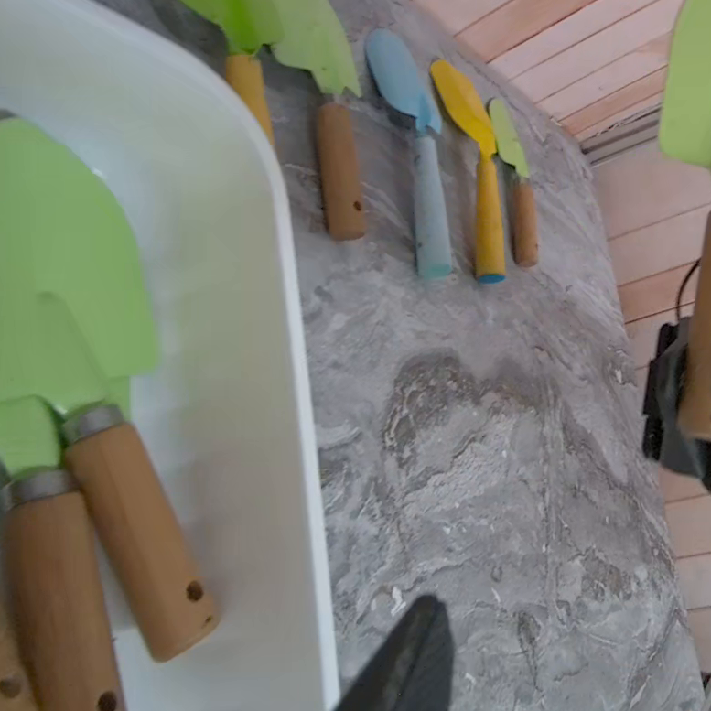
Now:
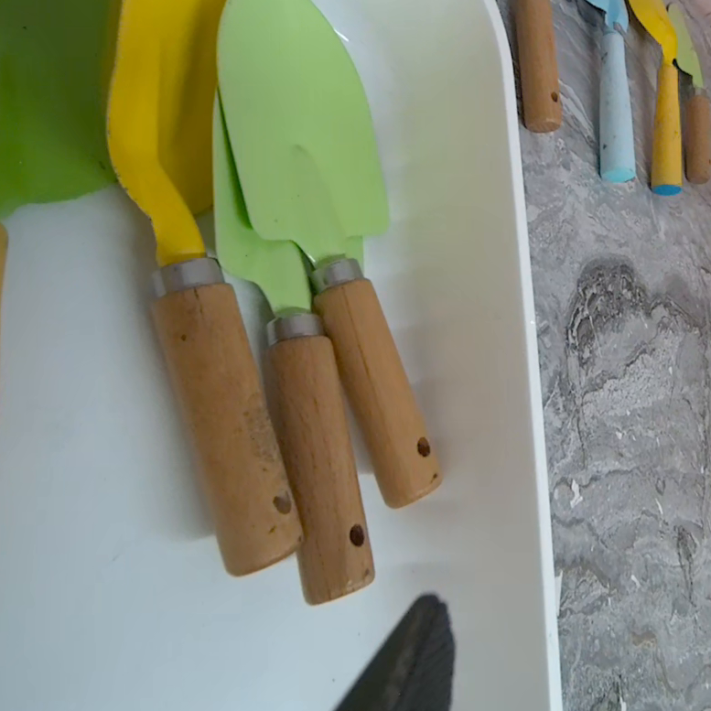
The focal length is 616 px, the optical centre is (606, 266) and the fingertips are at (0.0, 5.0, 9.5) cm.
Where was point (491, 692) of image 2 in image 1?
out of view
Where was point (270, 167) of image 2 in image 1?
[6, 321]
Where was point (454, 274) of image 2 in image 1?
[230, 405]
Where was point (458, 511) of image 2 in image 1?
[237, 653]
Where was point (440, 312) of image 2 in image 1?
[219, 444]
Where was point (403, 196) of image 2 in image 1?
[178, 327]
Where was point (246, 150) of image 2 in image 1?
out of view
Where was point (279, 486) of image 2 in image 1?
[6, 668]
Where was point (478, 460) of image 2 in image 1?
[261, 594]
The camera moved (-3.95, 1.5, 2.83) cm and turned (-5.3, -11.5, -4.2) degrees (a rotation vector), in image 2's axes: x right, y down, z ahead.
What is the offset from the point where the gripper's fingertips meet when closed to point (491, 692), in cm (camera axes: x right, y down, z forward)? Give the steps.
Same point in image 1: out of view, so can't triangulate
Depth ≈ 21.9 cm
Right of the camera ≈ -4.1 cm
Down from the camera ≈ 14.2 cm
From the fingertips = (right, down, depth) - fingertips = (-4.1, 14.2, 21.9) - (0.0, 5.0, 9.5) = (-4.1, 9.2, 12.4) cm
Between the fingers? no
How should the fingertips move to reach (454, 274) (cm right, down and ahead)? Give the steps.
Same point in image 1: (230, 405)
Lens distortion: small
With the camera's turn undone = (230, 405) rotated by (5.3, 11.5, 4.2) degrees = (381, 315)
Shift in x = 381 - 454 = -73 px
Pixels from centre = 381 - 606 = -225 px
Depth = (focal length * move right - pixels from centre * move ahead) / shift = (616 * (-3.95) - (-225) * 2.83) / (-73) = (-2433.2 - (-636.75)) / (-73) = -1796.45 / (-73) = 24.6 cm
Right of the camera = (x - centre x) * depth / focal length = (454 - 606) * 24.6 / 616 = -6.1 cm
Down from the camera = (y - centre y) * depth / focal length = (274 - 266) * 24.6 / 616 = 0.3 cm
From the fingertips = (right, down, depth) - fingertips = (-6.1, 0.3, 24.6) - (0.0, 5.0, 9.5) = (-6.1, -4.7, 15.1) cm
Between the fingers? no
